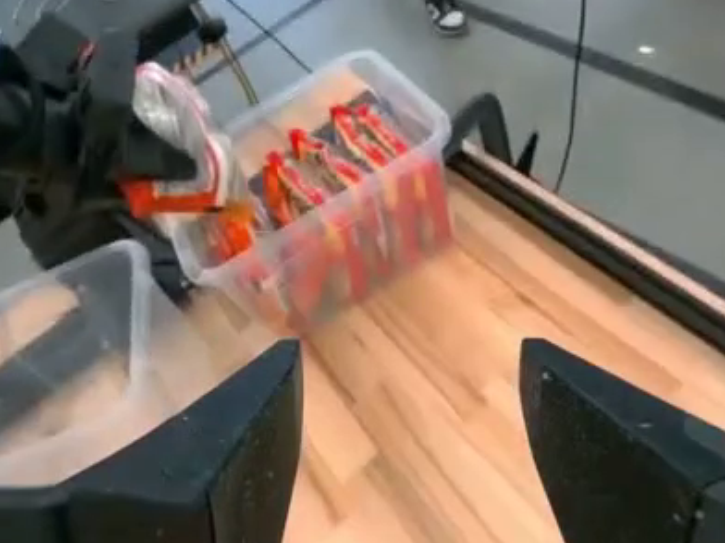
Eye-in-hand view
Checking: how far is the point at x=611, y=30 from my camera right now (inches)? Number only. 78.4
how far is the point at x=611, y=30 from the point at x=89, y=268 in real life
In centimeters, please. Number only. 195.6
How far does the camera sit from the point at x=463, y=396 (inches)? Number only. 20.3
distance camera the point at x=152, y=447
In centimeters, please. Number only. 6.6
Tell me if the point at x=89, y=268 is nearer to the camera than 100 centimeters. yes
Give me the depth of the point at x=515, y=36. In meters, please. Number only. 2.151
